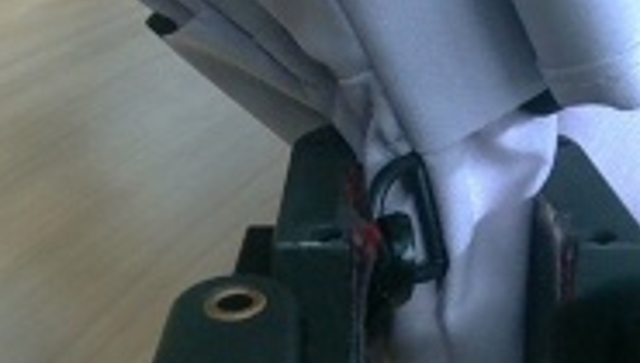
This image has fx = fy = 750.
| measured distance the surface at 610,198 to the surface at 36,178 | 0.203 m |
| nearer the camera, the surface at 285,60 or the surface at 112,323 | the surface at 285,60 |
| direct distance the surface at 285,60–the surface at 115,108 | 0.181 m |
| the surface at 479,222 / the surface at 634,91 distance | 0.023 m |
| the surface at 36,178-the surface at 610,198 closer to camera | the surface at 610,198 |
